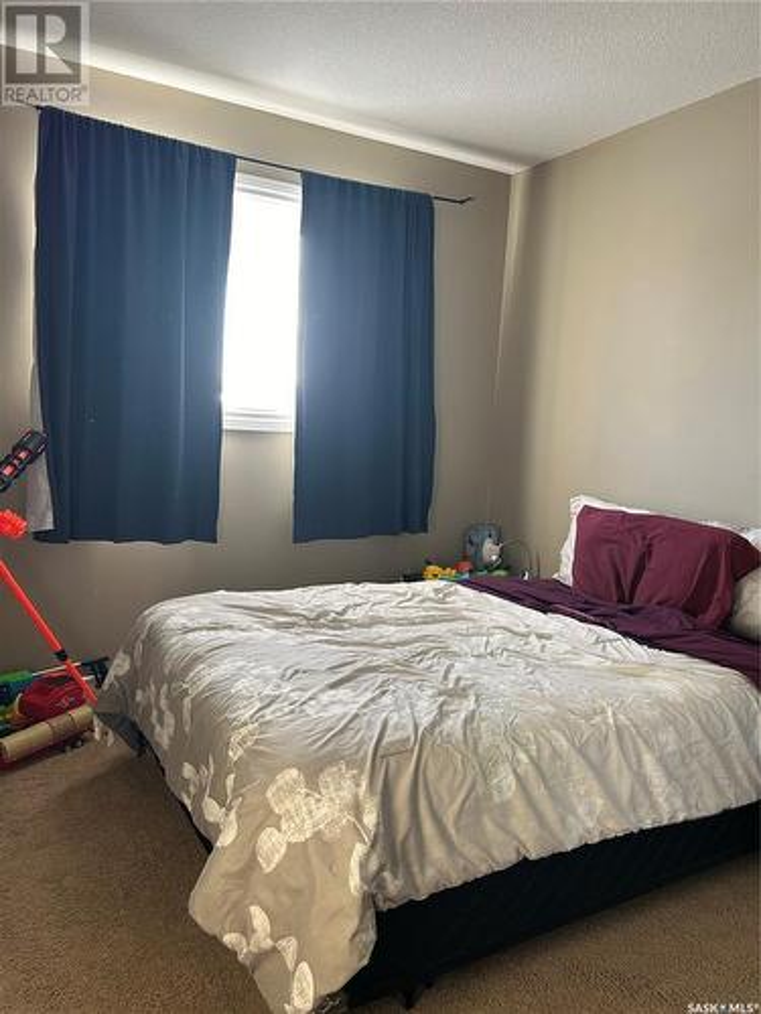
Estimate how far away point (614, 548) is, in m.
2.908
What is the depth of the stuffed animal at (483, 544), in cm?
403.1
